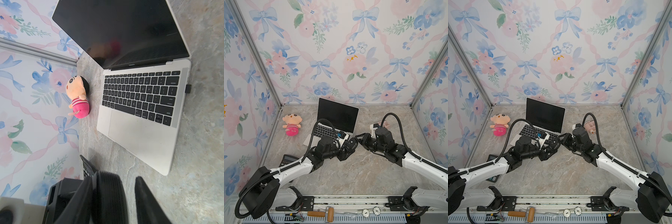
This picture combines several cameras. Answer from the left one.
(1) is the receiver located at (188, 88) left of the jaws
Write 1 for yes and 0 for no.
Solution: 0
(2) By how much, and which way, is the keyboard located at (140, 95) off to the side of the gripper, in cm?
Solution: right 6.0
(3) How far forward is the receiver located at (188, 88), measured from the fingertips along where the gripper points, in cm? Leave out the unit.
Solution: 16.1
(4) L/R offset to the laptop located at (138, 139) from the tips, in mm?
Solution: right 56
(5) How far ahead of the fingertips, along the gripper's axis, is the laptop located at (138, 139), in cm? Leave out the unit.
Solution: 19.3
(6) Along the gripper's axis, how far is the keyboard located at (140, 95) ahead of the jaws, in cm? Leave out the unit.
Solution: 24.1
